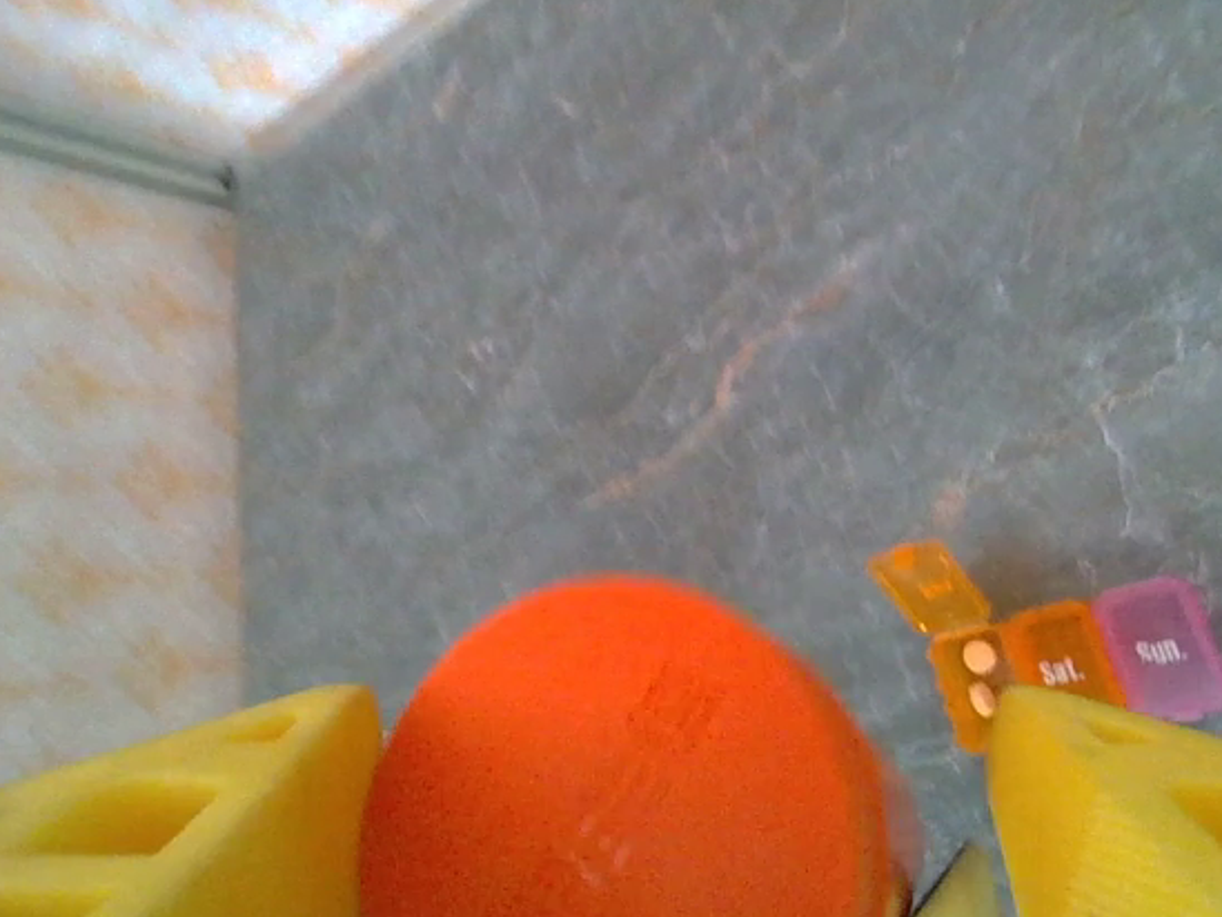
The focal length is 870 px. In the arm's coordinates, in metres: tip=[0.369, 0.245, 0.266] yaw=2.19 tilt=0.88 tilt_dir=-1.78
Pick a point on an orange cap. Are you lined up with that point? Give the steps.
Orange cap: pixel (619, 766)
Where the gripper would land if lowered vertically: (693, 729)
Offset right in the image ~ 0.002 m
Offset up in the image ~ 0.000 m
Image right, in the arm's axes = (cos(yaw), sin(yaw)) = (cos(2.19), sin(2.19)) = (-0.580, 0.814)
Image up, in the arm's axes = (-sin(yaw), cos(yaw)) = (-0.814, -0.580)
Move = offset right * image right + offset up * image up = 0.002 * (-0.580, 0.814) + 0.000 * (-0.814, -0.580) = (-0.001, 0.002) m
Target = tip + move = (0.369, 0.245) + (-0.001, 0.002) = (0.368, 0.247) m
Length of the move = sqrt((-0.001)**2 + 0.002**2) = 0.002 m
Lined up (within 0.02 m)? 0.002 < 0.02, so yes
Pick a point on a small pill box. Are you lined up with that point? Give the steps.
Small pill box: pixel (1154, 622)
Where the gripper would land if lowered vertically: (693, 729)
Offset right in the image ~ -0.001 m
Offset up in the image ~ -0.005 m, after correcting for the viewing angle (in raw pixels, the point is above the landing spot)
Image right, in the arm's axes = (cos(yaw), sin(yaw)) = (cos(2.19), sin(2.19)) = (-0.580, 0.814)
Image up, in the arm's axes = (-sin(yaw), cos(yaw)) = (-0.814, -0.580)
Move = offset right * image right + offset up * image up = -0.001 * (-0.580, 0.814) + (-0.005) * (-0.814, -0.580) = (0.005, 0.002) m
Target = tip + move = (0.369, 0.245) + (0.005, 0.002) = (0.374, 0.247) m
Length of the move = sqrt(0.005**2 + 0.002**2) = 0.005 m
Lined up (within 0.02 m)? 0.005 < 0.02, so yes
